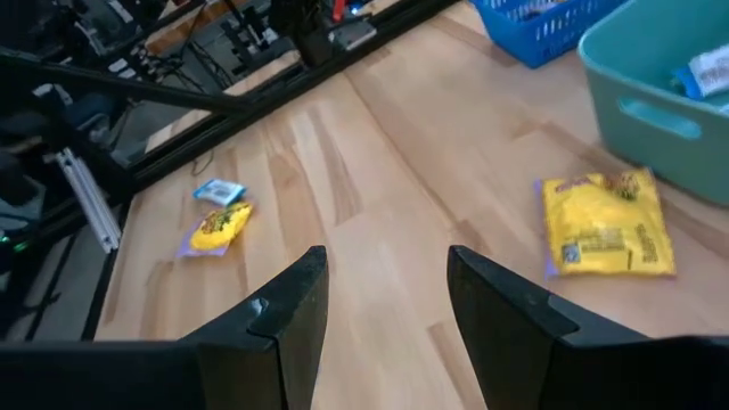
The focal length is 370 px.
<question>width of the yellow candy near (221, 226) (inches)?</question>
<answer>2.7</answer>
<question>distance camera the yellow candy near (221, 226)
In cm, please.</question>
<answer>38.6</answer>
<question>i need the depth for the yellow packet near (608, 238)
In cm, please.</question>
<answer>21.6</answer>
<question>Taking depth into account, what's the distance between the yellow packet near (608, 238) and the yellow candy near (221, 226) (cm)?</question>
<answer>33.7</answer>
